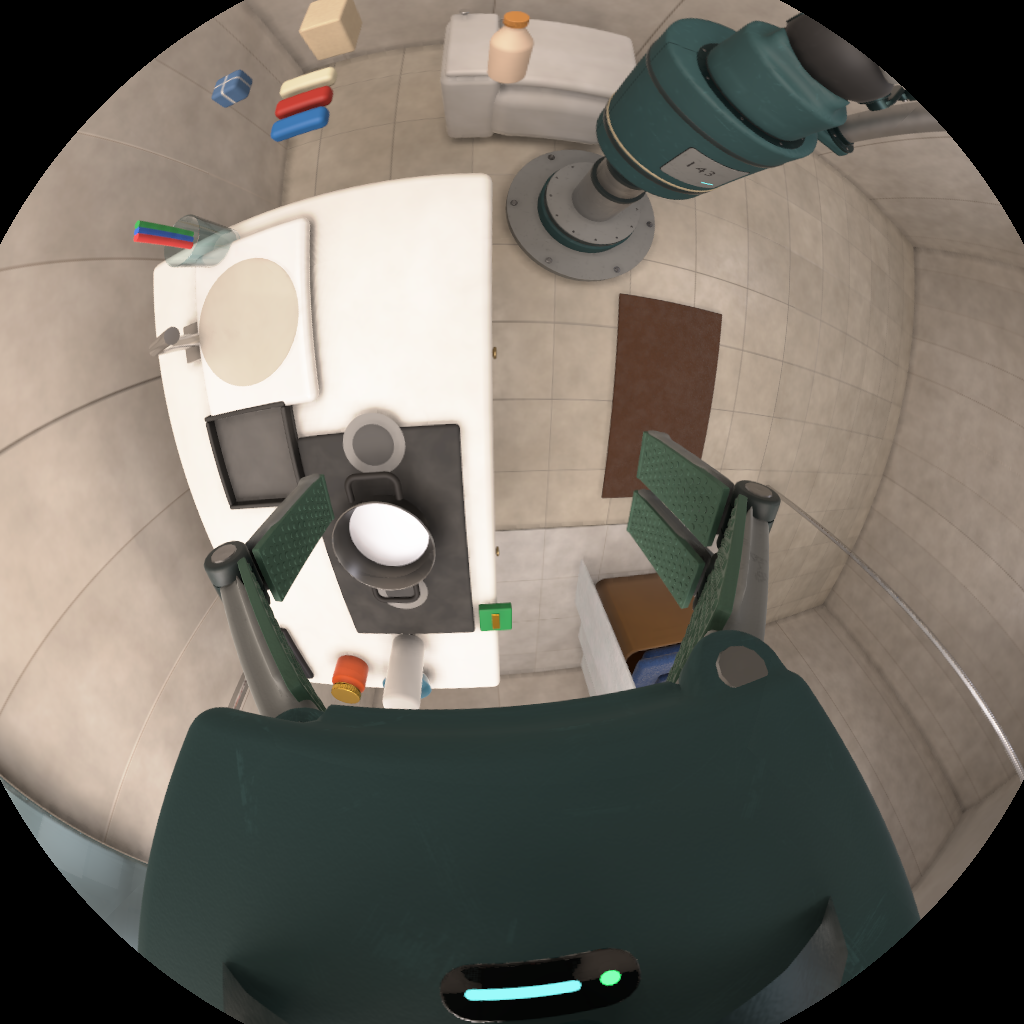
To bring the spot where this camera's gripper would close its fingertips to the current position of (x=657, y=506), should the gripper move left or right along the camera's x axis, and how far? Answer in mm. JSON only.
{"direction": "right", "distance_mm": 88}

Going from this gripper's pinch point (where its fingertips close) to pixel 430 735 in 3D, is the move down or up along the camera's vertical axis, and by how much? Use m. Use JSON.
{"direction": "down", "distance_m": 0.042}

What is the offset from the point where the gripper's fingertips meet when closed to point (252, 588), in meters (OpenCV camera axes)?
(-0.066, 0.036, -0.090)

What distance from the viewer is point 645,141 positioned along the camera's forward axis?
1.030 ft

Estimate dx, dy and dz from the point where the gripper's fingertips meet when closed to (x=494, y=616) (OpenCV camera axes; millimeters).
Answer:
(-17, 200, 433)

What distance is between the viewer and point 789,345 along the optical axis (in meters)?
1.209

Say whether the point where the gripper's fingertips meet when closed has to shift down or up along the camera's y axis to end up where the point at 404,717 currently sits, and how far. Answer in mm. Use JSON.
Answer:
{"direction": "down", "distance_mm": 43}

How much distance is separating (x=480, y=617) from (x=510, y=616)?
5.5 cm

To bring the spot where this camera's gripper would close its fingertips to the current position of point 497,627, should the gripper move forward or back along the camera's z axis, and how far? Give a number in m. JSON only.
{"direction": "forward", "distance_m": 0.449}

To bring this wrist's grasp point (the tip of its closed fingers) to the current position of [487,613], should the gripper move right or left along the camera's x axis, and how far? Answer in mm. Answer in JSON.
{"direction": "left", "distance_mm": 29}

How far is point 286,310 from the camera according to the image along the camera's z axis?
0.322m

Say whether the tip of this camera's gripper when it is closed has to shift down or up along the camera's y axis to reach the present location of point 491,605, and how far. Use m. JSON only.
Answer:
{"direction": "down", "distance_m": 0.181}

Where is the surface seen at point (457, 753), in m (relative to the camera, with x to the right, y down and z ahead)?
(-0.007, 0.030, 0.036)

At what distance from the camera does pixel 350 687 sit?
603mm

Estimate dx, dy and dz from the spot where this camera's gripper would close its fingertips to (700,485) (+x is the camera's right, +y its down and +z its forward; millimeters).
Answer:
(89, 2, -51)

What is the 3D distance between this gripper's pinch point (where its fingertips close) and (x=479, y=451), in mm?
311

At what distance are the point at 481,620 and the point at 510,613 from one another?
5.5 cm

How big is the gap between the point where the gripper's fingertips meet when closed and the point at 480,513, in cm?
35.2

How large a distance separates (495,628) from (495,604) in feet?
0.167

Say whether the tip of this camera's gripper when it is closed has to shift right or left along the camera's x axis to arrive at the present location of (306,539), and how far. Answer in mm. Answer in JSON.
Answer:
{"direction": "left", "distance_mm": 79}
